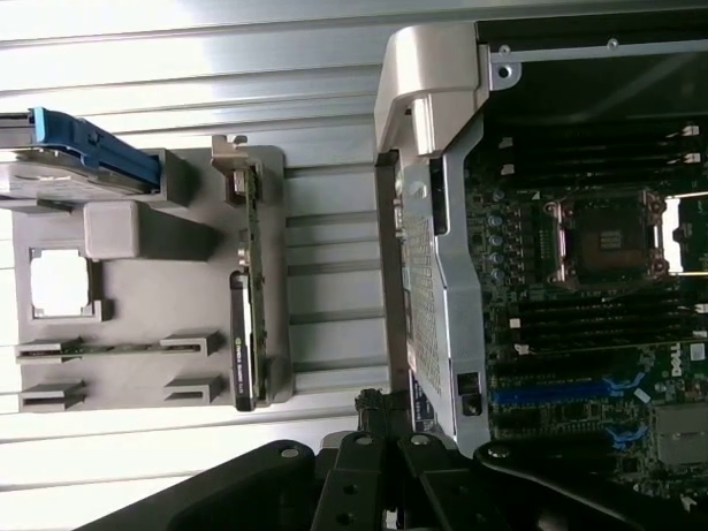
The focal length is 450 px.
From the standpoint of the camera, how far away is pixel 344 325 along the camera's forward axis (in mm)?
371

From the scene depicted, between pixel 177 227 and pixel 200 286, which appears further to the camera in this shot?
pixel 200 286

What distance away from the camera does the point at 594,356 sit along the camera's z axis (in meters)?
0.353

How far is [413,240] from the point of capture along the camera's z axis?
285 mm

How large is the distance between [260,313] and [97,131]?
14.9 cm

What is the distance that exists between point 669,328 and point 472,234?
0.174 meters

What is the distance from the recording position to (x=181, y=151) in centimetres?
36.5

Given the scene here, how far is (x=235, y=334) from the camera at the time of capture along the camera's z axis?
29.0 cm

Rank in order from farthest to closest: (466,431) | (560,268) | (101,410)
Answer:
(101,410) → (560,268) → (466,431)

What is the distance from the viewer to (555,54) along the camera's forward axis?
204 mm

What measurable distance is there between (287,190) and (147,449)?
244 millimetres

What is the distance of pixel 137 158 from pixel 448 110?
0.671ft

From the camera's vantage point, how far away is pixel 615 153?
351 mm

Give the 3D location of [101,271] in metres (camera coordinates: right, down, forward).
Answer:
(-0.203, 0.005, 0.364)

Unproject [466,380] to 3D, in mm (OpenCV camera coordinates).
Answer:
(51, 52, 205)

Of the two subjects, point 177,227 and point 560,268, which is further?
point 560,268

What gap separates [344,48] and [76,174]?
22.6cm

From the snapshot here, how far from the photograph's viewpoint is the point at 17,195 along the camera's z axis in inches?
12.13

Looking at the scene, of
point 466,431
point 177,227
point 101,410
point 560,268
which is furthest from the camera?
point 101,410

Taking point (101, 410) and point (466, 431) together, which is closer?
point (466, 431)

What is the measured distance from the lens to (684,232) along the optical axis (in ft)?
1.165

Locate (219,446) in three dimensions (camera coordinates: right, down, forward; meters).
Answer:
(-0.112, 0.150, 0.373)

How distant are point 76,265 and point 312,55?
0.818 ft
